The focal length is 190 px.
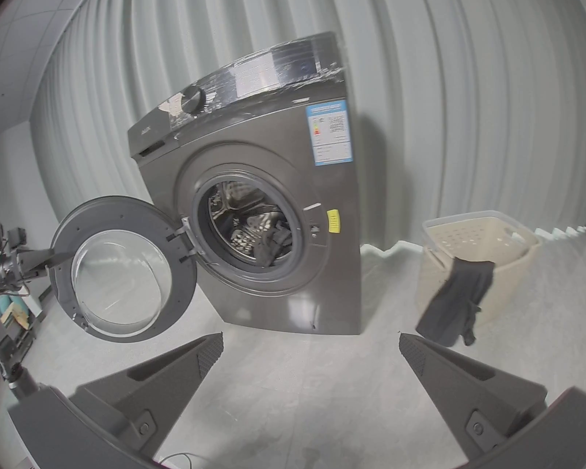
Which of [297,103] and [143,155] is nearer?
[297,103]

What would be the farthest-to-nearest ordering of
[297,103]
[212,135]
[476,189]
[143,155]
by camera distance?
[476,189]
[143,155]
[212,135]
[297,103]

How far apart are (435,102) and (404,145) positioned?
0.243 metres

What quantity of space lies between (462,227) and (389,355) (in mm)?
533

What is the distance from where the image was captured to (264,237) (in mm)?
606

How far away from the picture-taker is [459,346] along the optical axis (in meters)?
0.446

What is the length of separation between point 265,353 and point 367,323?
1.354ft

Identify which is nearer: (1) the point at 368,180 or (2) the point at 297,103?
(2) the point at 297,103

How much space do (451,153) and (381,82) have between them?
1.516ft

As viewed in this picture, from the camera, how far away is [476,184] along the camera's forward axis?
0.694 m

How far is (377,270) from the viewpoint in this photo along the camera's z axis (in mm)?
893

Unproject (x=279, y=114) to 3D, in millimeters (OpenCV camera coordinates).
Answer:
(-27, -218, 312)

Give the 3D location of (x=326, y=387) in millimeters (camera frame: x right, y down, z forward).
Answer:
(100, 486, 491)

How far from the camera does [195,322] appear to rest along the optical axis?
2.778ft

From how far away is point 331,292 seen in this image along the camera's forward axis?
0.515 m

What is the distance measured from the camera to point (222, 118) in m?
0.337

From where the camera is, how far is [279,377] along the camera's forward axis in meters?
0.554

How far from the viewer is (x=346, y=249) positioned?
43.0 cm

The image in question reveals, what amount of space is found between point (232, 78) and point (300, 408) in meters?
0.854

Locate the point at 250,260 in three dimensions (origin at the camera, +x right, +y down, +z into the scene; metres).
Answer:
(-0.144, 0.085, 0.630)

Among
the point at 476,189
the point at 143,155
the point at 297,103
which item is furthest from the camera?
the point at 476,189

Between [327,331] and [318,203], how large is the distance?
48.3 cm

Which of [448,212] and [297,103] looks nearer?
[297,103]
